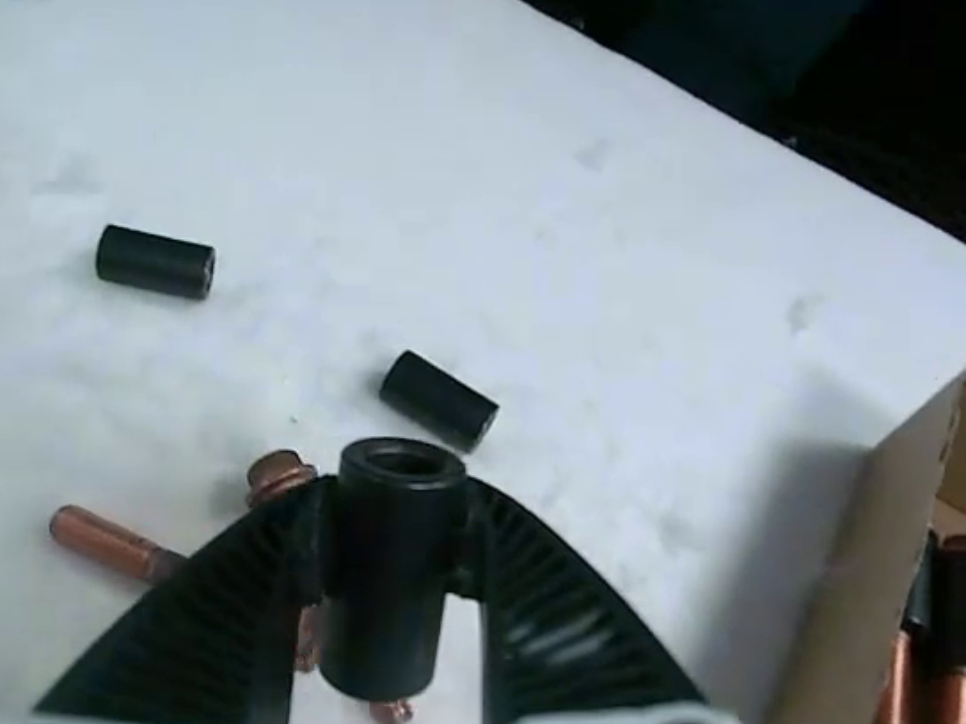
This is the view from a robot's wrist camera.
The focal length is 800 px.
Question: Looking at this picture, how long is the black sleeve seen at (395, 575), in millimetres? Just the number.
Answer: 41

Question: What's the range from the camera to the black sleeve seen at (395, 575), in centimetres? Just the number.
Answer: 11.9

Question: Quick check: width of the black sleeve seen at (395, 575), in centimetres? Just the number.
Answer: 2.1

